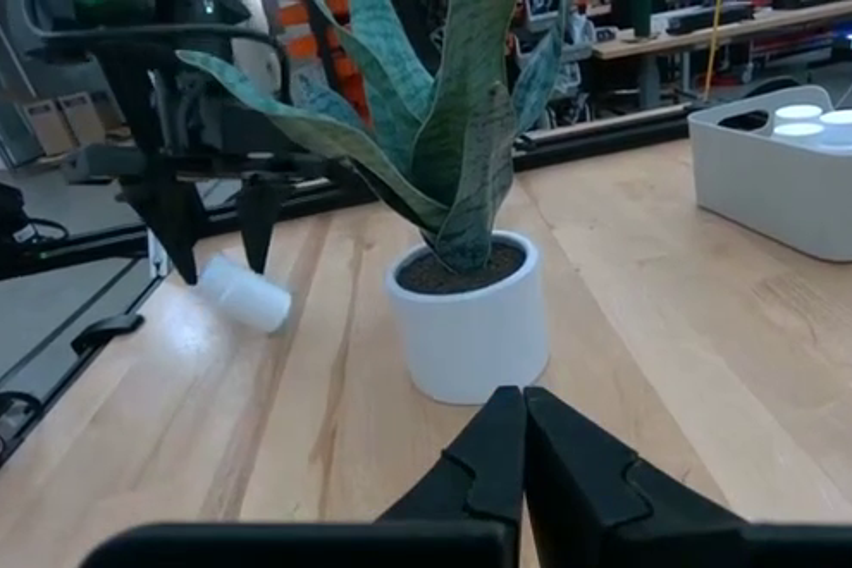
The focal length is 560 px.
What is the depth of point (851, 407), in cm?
28.4
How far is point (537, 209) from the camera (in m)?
0.61
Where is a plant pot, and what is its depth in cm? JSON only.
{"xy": [474, 336], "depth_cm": 31.2}
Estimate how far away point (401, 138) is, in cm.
28.7
